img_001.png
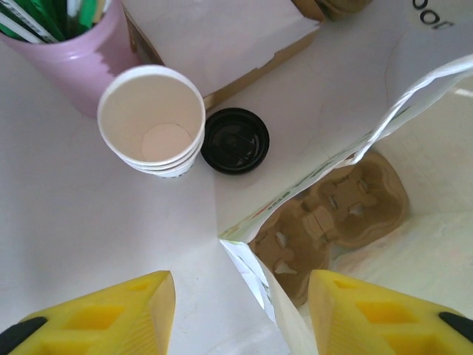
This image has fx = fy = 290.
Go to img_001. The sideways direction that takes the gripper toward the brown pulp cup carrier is right.
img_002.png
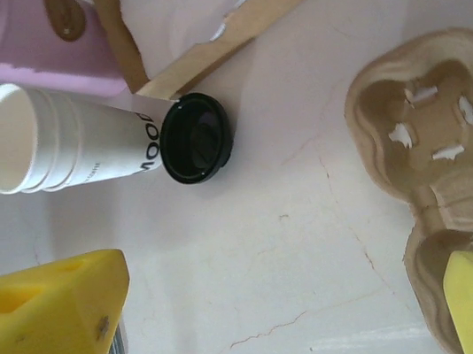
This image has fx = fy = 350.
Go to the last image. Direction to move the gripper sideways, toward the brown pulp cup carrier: right.
